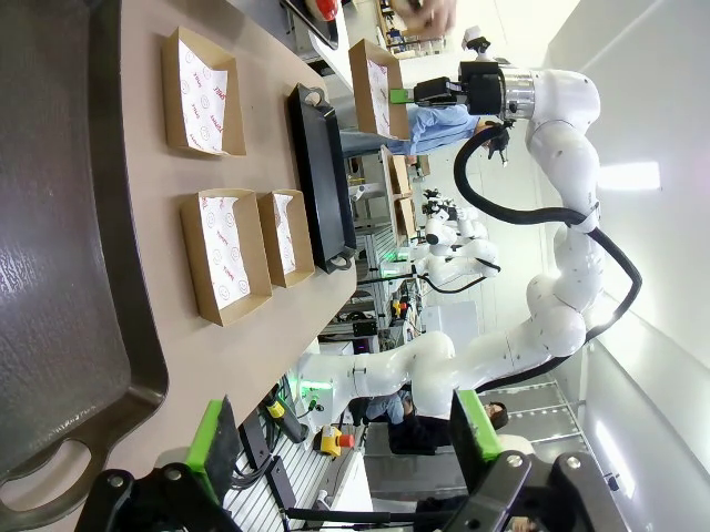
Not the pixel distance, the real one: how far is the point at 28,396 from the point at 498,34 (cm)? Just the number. 473.6
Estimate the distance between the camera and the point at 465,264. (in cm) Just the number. 247.8
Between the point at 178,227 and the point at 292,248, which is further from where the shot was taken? point at 292,248
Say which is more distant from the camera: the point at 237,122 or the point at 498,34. point at 498,34
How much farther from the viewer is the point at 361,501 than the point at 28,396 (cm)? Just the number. 100.2
